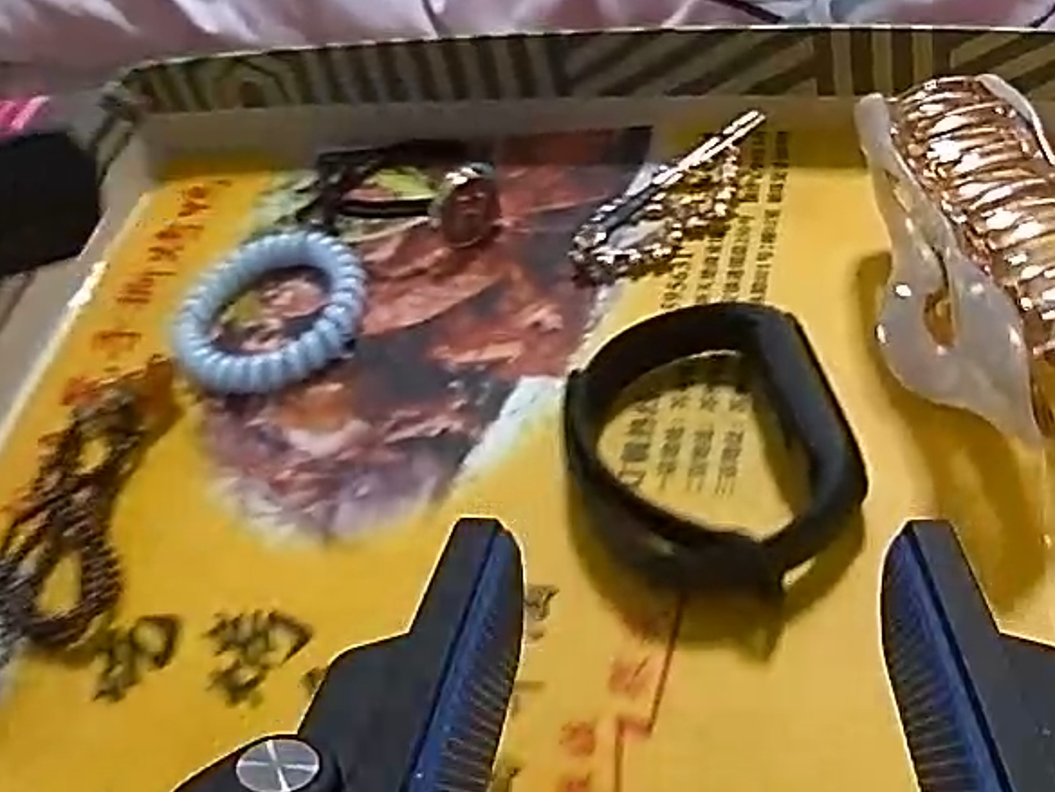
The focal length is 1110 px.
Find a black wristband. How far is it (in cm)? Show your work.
Pixel: (657, 542)
Opposite edges: (585, 517), (835, 400)
Span in the image = sqrt((835 - 585)**2 + (517 - 400)**2) = 276 px
Actual span ~ 5.2 cm
Depth = focal length * actual span / span in the image = 1110 * 5.2 / 276 = 20.9 cm
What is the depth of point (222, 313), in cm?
27.8
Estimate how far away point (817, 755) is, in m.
0.18
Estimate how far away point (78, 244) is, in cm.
13.3
